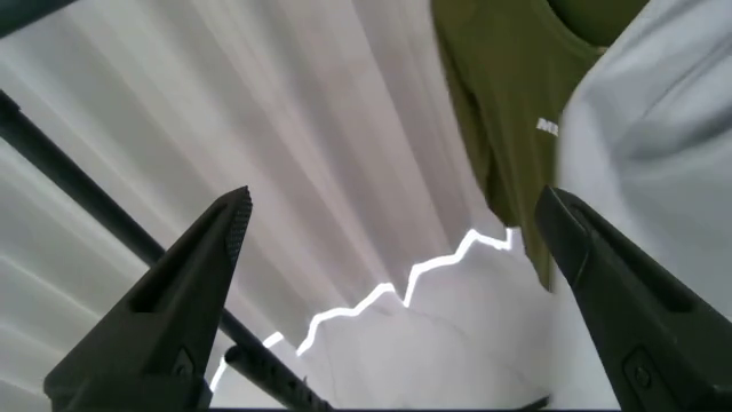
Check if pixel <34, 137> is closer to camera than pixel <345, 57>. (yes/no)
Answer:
yes
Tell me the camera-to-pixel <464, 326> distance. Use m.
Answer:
about 1.147 m
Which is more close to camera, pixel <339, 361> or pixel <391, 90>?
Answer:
pixel <391, 90>
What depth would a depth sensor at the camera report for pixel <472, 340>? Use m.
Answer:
about 1.103 m
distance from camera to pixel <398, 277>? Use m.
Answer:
about 1.300 m
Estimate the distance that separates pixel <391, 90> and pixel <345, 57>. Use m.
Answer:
about 0.140 m
